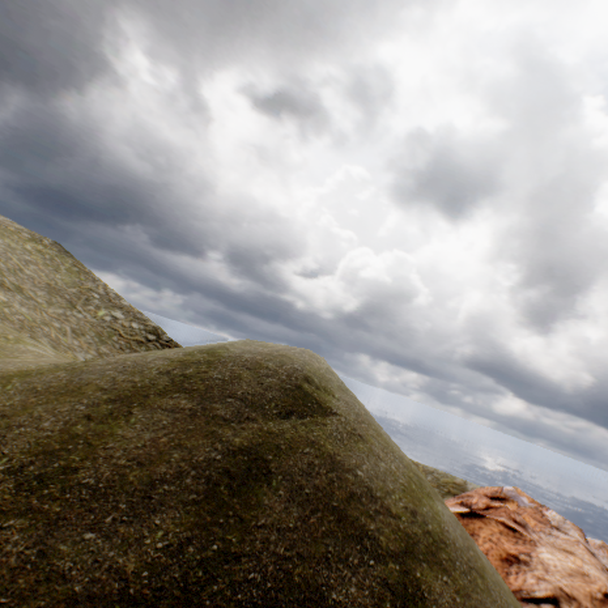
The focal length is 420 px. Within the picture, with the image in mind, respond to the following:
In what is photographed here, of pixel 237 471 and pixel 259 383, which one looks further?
pixel 259 383

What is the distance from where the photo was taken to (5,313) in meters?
24.0

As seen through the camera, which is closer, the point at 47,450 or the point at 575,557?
the point at 47,450

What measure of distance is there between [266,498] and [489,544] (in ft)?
44.0

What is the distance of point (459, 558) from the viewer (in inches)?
304

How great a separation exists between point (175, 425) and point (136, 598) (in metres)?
3.10

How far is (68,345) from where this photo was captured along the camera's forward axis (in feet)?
92.2

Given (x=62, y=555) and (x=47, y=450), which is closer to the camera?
(x=62, y=555)

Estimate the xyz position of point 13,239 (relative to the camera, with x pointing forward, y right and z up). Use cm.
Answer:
(3653, -2420, 518)

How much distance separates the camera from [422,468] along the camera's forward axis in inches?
1179

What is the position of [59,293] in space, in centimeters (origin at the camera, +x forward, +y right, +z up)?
(3331, -1877, 64)

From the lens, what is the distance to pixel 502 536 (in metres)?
16.3

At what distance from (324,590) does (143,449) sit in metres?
3.77

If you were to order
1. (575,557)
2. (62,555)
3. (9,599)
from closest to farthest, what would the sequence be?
1. (9,599)
2. (62,555)
3. (575,557)

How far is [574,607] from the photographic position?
12495 millimetres

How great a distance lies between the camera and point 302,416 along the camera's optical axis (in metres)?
8.87

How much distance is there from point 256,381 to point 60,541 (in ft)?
15.2

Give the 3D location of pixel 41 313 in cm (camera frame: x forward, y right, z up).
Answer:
(2869, -1738, -75)

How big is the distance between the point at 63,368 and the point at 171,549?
6.09 m

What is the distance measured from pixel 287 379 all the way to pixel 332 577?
14.6 ft

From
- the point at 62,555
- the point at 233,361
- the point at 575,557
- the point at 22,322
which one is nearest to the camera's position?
the point at 62,555

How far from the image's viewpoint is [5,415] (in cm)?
792

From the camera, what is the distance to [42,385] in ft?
29.8
